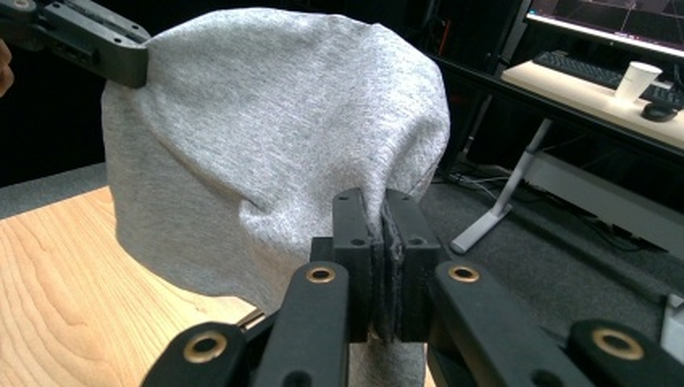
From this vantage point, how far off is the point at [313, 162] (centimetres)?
16.1

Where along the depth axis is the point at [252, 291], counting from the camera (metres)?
0.186

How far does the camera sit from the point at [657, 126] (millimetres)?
860

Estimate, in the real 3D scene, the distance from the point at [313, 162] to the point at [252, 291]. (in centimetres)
7.9

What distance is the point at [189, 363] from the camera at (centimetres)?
5.1

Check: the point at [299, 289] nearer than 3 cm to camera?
No

